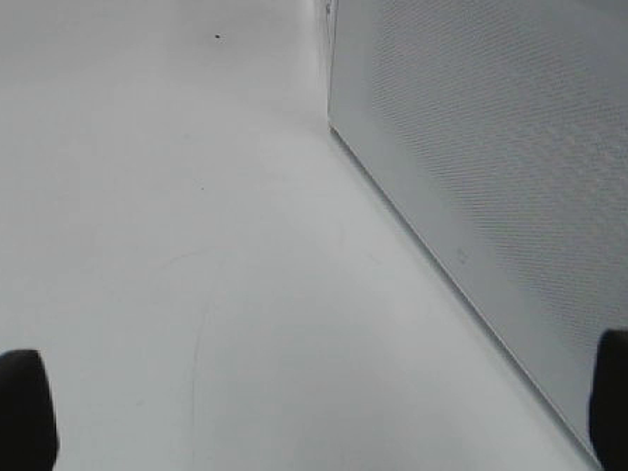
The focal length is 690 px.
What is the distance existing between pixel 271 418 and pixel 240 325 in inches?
2.52

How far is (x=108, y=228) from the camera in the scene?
468 mm

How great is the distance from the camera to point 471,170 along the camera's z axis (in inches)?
15.17

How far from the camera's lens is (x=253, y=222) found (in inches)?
18.72

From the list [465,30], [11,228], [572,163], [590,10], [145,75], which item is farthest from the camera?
[145,75]

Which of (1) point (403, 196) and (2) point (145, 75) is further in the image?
(2) point (145, 75)

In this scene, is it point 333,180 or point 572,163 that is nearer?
point 572,163

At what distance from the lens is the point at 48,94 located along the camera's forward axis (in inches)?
22.10

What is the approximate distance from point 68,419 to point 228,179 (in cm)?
20.2

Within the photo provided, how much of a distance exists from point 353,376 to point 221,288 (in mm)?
101

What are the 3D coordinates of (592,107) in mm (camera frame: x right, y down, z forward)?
(117, -54, 291)

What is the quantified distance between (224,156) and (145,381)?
0.192m

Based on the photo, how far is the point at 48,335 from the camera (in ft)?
1.346

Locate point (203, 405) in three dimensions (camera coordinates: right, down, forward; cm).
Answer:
(-6.1, 9.3, 38.3)

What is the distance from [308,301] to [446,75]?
0.159m

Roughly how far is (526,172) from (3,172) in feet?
1.189

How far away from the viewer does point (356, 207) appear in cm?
48.9

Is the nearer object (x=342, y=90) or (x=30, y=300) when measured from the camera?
(x=30, y=300)

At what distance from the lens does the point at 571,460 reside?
36.8cm

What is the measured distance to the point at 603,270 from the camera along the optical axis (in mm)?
315

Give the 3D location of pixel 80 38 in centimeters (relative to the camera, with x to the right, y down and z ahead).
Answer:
(-20.4, -17.2, 61.6)

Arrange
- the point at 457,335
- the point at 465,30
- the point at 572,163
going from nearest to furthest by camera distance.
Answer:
the point at 572,163, the point at 465,30, the point at 457,335

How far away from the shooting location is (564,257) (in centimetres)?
33.6
